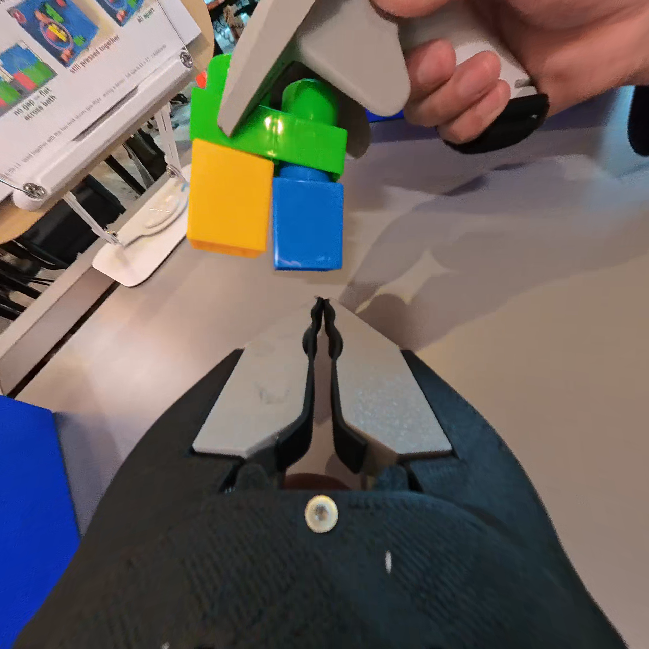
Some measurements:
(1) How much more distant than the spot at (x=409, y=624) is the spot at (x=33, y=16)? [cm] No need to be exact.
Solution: 17 cm
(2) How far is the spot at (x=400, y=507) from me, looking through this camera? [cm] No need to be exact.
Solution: 5 cm
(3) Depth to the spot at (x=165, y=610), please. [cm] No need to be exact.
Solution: 4 cm
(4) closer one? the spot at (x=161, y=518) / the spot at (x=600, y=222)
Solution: the spot at (x=161, y=518)
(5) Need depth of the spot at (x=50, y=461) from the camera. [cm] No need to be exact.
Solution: 22 cm
